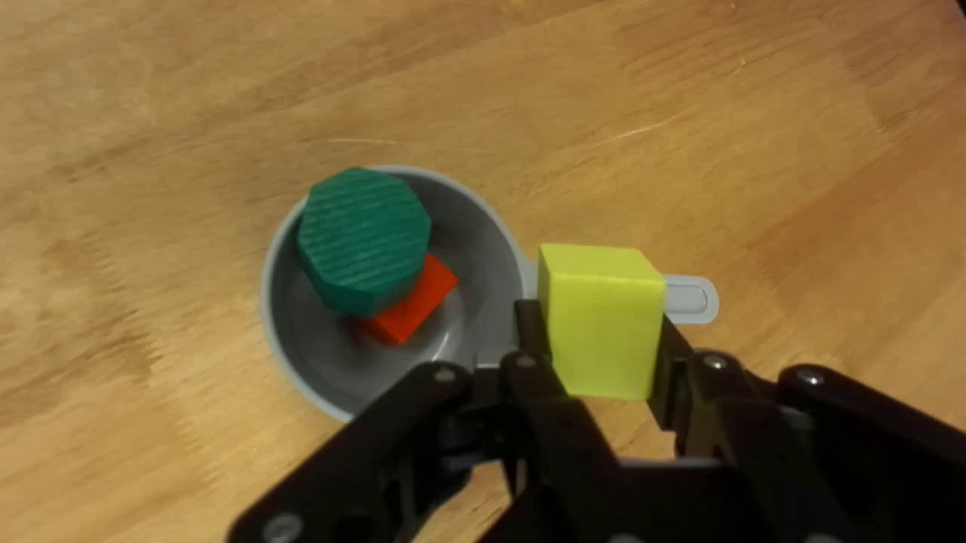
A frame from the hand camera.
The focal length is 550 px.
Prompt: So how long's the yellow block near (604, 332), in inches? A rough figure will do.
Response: 2 inches

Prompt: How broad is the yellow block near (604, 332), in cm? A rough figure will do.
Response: 3 centimetres

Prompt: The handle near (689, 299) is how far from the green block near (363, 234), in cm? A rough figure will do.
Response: 13 centimetres

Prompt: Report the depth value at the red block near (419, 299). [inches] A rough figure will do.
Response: 8 inches

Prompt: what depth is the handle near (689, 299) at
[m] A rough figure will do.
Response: 0.22 metres

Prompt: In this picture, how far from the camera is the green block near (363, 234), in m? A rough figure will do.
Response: 0.16 metres

